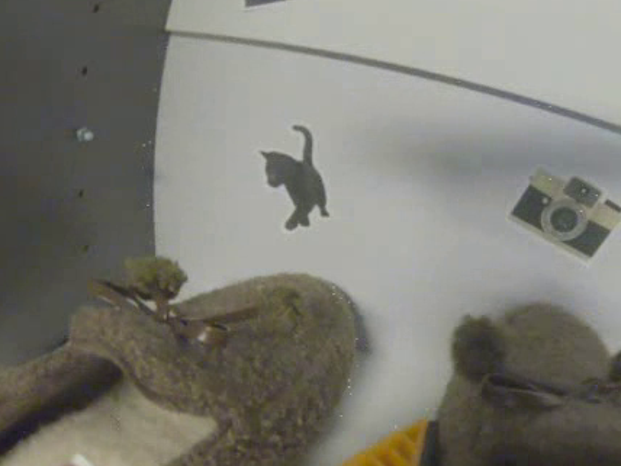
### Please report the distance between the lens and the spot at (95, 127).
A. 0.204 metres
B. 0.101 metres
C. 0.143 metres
A

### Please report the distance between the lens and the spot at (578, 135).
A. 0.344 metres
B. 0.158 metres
B

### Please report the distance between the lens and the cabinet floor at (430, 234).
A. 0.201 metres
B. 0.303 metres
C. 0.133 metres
A

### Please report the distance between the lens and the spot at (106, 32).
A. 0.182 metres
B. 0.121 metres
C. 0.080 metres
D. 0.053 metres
A

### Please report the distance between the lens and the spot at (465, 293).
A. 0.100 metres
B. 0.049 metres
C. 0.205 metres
C

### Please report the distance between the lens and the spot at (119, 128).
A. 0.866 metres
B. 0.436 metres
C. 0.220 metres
C

